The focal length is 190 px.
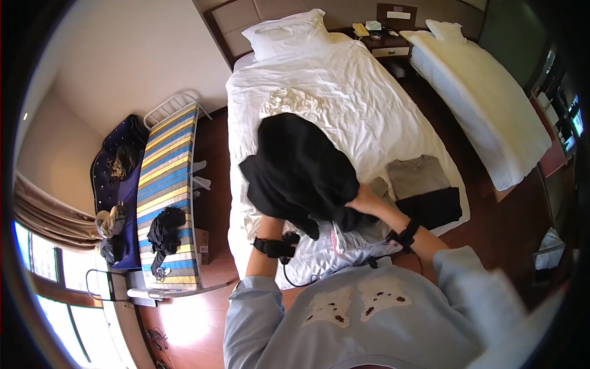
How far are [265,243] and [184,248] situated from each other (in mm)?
1100

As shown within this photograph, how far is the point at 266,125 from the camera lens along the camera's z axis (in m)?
0.294

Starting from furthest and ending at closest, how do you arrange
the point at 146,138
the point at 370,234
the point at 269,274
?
the point at 146,138, the point at 370,234, the point at 269,274

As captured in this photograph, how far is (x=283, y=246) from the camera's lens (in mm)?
345

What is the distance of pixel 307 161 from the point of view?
11.23 inches

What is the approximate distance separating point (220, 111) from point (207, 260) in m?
1.590

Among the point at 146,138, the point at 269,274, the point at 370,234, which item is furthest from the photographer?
the point at 146,138

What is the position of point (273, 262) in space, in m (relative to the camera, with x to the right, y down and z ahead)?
(-0.052, 0.158, 0.340)

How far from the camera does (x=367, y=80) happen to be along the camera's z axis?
1099 millimetres

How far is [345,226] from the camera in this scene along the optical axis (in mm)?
546

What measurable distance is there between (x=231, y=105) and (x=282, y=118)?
3.830ft

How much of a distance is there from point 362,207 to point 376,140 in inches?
26.00

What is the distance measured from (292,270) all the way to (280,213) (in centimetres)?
50.8

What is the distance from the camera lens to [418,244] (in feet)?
1.031

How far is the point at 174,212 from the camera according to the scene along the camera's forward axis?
1.173 m

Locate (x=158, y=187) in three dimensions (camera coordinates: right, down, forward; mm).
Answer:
(-1220, 56, 1282)

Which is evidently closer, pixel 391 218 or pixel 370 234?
pixel 391 218

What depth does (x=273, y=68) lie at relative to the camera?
1288mm

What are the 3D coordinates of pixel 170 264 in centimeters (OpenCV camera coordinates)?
(-97.0, 61.8, 105.3)

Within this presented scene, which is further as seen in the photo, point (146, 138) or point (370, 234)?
point (146, 138)

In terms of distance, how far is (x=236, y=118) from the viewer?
46.33 inches

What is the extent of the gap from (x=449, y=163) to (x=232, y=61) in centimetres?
198.7
